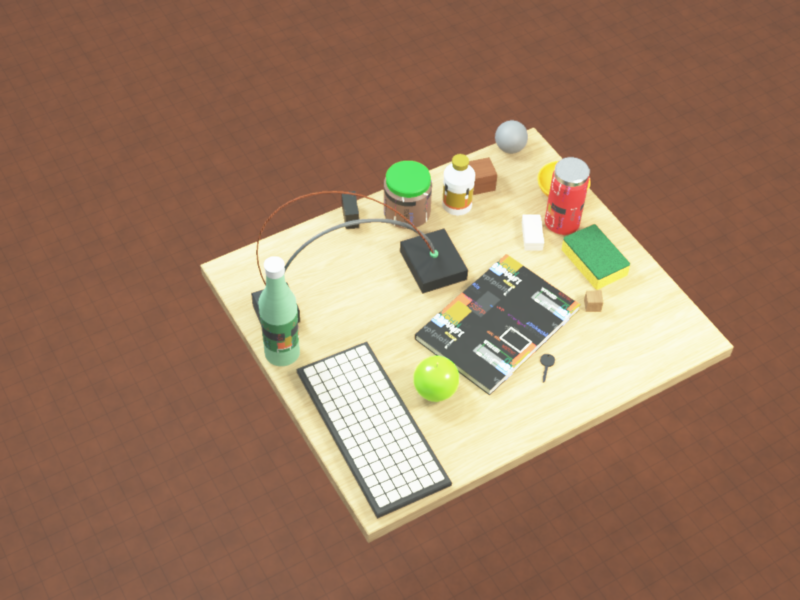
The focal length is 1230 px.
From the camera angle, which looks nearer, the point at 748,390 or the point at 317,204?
the point at 748,390

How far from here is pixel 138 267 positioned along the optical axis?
3.38m

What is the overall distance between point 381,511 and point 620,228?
73.1cm

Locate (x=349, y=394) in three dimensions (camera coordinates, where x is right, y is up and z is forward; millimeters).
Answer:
(-82, -153, 1990)

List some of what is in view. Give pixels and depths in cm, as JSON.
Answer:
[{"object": "block", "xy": [593, 301], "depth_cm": 210.6}]

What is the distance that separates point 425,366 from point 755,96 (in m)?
2.29

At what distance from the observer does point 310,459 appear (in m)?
3.02

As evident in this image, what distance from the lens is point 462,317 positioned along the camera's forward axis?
2.09 metres

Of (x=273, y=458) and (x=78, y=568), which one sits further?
(x=273, y=458)

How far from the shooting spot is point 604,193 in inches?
141.08

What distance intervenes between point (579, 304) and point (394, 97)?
6.043 feet

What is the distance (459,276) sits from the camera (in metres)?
2.14

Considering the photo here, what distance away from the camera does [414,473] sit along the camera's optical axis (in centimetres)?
190.7

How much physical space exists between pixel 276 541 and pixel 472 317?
1037 mm

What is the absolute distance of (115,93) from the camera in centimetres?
379.6

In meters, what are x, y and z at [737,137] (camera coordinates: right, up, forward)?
(1.027, 0.495, 3.738)

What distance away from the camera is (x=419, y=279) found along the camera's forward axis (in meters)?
2.13

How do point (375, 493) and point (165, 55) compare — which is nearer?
point (375, 493)
